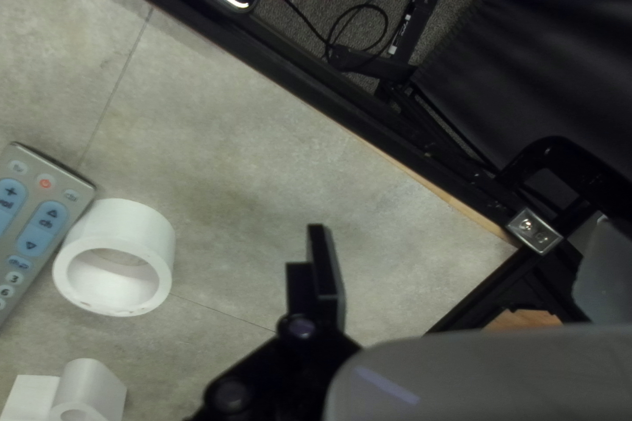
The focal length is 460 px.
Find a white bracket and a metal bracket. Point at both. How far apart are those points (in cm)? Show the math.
White bracket: at (72, 404), depth ≈ 32.5 cm
Metal bracket: at (527, 226), depth ≈ 32.1 cm
Difference in the image plane ≈ 34.6 cm
Depth difference = 32.5 - 32.1 = 0.4 cm
Straight-line distance = sqrt(difference in the image plane^2 + depth difference^2) = sqrt(34.6^2 + 0.4^2) = 34.6 cm
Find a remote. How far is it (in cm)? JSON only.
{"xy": [33, 199], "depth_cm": 24.8}
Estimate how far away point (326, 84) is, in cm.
25.5
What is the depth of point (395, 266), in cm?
33.7
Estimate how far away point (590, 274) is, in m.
0.15
